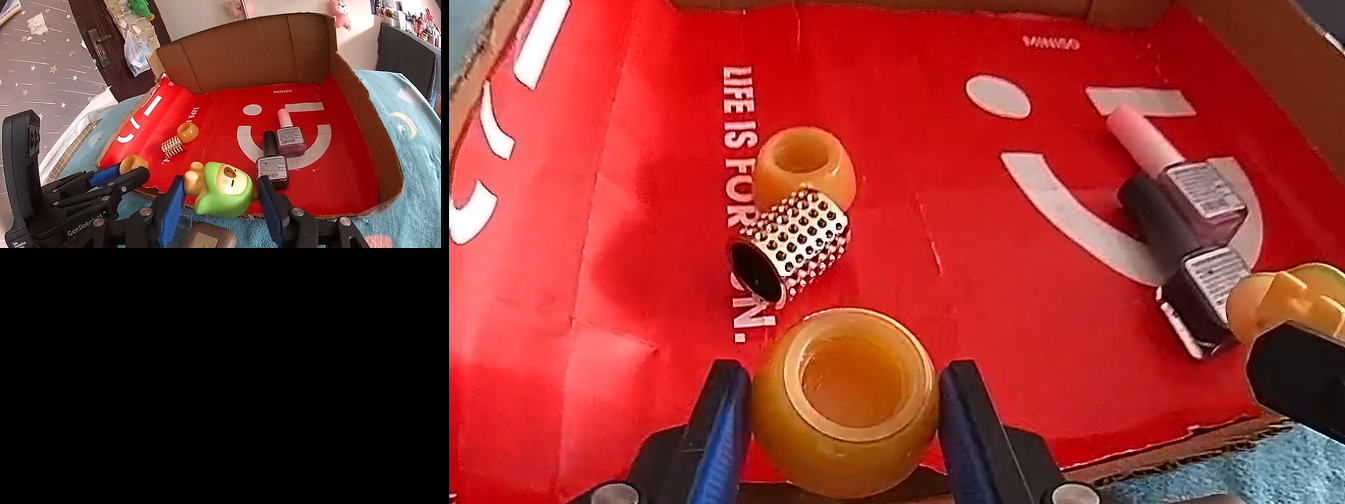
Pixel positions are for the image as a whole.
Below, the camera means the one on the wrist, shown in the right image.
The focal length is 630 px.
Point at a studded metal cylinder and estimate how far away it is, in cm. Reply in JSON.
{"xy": [793, 243], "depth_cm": 17.9}
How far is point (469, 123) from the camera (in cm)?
15.1
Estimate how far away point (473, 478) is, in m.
0.117
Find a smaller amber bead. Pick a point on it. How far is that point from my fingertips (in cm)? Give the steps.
Where the fingertips would meet: at (840, 383), depth: about 13.1 cm
Smaller amber bead: at (806, 171), depth: about 21.8 cm
Forward = object depth - fingertip depth = 21.8 - 13.1 = 8.7 cm
Right of the fingertips: about -1.2 cm
Down from the fingertips: about -5.2 cm
Straight-line distance = sqrt(forward^2 + right^2 + down^2) = sqrt(8.7^2 + (-1.2)^2 + (-5.2)^2) = 10.2 cm
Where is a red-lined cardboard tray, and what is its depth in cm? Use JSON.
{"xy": [1305, 49], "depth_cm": 24.5}
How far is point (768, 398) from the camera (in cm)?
10.6
